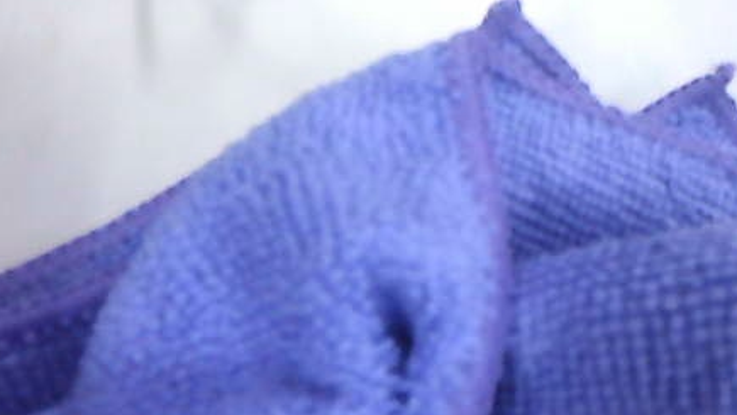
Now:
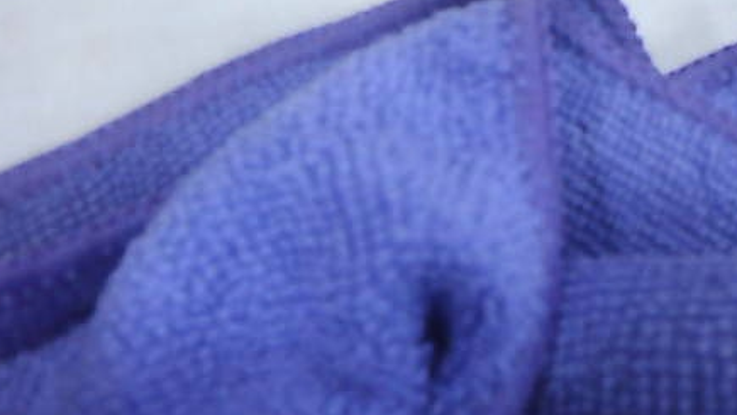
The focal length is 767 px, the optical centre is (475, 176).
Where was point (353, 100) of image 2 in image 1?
moved
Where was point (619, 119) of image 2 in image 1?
moved
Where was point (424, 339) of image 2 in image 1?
moved
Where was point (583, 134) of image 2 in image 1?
moved
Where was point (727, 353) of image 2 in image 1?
moved
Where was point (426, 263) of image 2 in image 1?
moved
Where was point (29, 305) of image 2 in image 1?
moved
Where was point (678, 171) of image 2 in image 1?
moved
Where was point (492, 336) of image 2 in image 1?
moved
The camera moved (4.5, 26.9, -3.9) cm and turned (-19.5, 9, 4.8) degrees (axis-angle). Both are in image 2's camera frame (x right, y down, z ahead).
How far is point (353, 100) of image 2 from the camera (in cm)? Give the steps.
Match in image 1: it moved, so can't triangulate
Depth: about 8.2 cm
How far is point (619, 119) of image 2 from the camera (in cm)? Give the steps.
Match in image 1: it moved, so can't triangulate
Depth: about 10.6 cm
